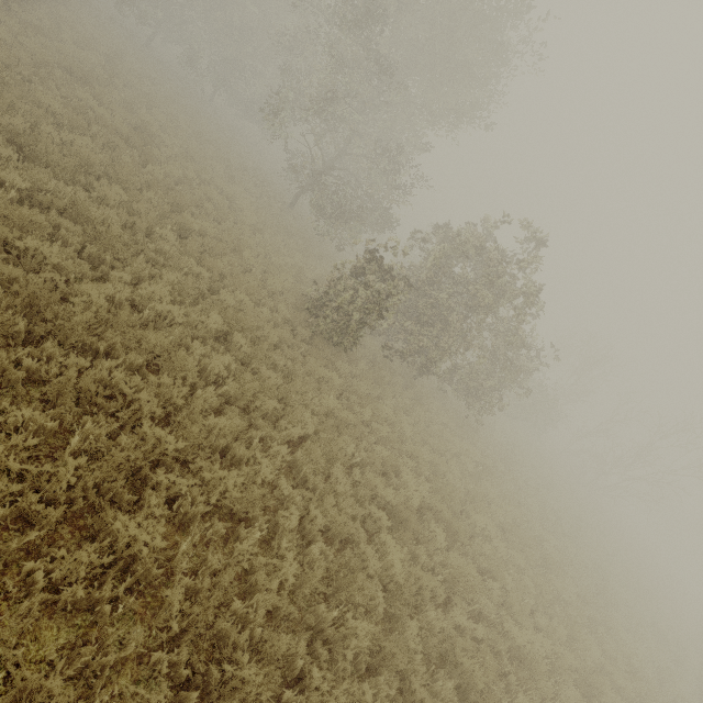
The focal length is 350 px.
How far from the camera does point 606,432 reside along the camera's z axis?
34188 mm

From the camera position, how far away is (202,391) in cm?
642

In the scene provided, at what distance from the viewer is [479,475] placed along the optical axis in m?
13.7

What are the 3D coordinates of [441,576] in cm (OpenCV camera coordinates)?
(181, 454, 710)

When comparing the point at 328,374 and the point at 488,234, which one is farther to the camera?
the point at 488,234

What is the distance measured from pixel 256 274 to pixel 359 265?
11.6 feet

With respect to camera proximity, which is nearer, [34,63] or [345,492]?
[345,492]

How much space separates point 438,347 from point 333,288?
15.4 feet

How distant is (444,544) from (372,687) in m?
3.61

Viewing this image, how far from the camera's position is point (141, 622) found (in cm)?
365

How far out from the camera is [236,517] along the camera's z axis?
5.29 meters

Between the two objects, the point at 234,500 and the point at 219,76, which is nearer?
the point at 234,500

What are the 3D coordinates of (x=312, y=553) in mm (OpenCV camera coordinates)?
(-620, 3203, 5586)

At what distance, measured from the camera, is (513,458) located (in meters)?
20.1

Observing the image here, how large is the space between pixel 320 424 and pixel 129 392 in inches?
167

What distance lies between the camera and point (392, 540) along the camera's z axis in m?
6.64

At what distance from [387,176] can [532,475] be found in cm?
1920

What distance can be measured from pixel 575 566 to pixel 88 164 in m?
21.2

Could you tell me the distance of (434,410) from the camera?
1546 centimetres

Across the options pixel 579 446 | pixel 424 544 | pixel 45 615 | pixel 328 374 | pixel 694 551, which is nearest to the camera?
pixel 45 615

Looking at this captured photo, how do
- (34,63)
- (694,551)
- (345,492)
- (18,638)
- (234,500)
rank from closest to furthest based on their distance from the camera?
(18,638) → (234,500) → (345,492) → (34,63) → (694,551)

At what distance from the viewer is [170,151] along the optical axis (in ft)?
45.7

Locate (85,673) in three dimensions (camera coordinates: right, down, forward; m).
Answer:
(-2.37, 2.86, 3.12)
